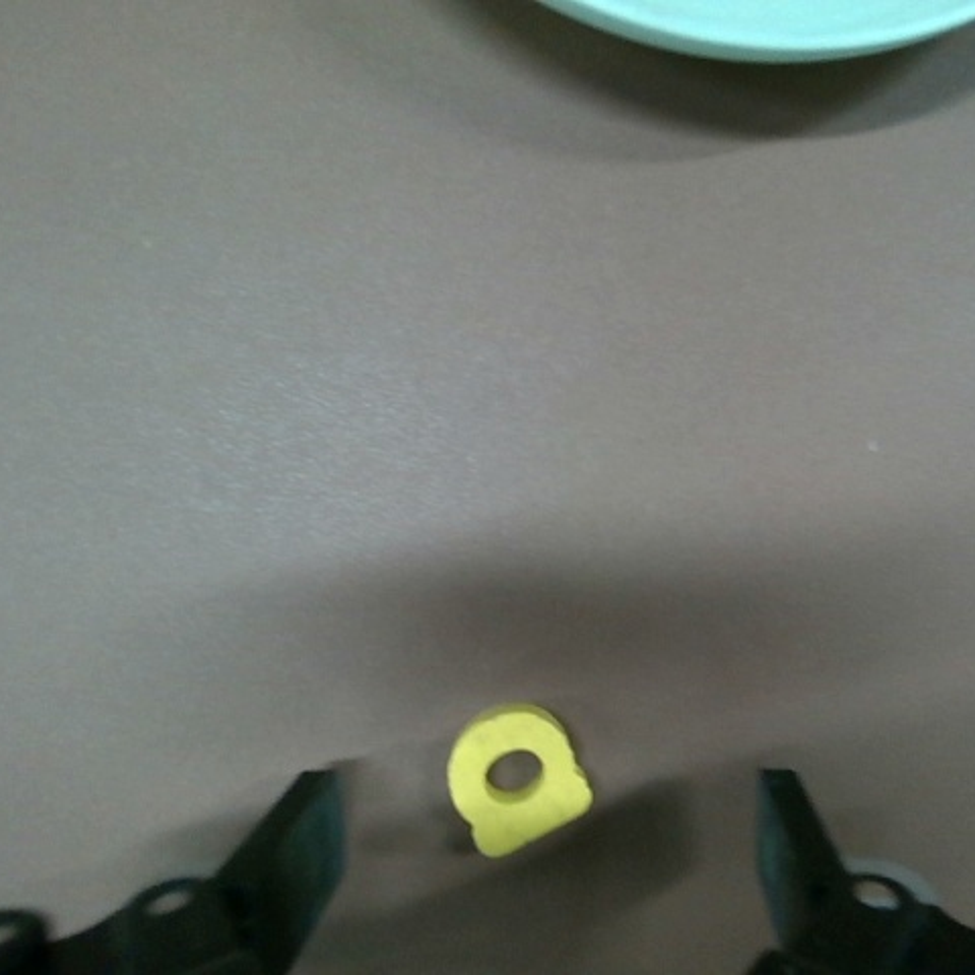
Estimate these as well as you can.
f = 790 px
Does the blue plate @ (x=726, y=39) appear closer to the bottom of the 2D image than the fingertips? no
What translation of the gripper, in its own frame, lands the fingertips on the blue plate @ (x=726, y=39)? right by 0.033 m, up by 0.144 m, back by 0.015 m
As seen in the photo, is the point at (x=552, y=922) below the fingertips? yes
